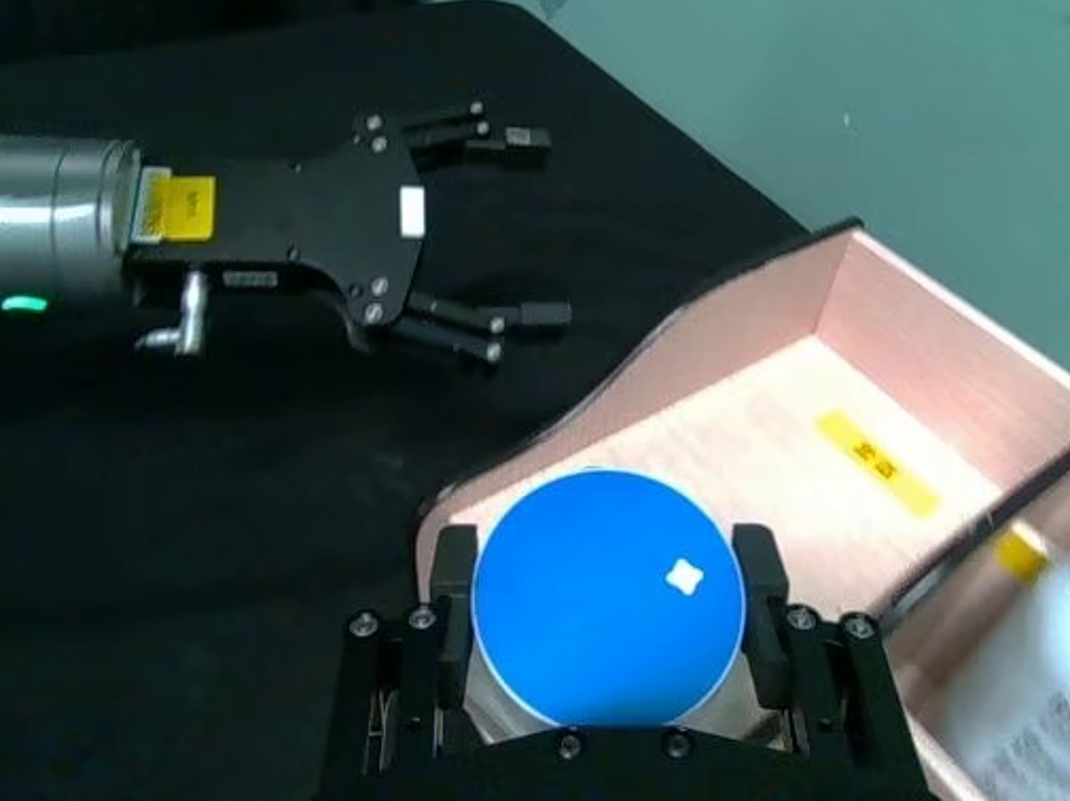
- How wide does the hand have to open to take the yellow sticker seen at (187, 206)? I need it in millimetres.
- 22 millimetres
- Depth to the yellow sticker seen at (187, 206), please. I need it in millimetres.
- 281 millimetres
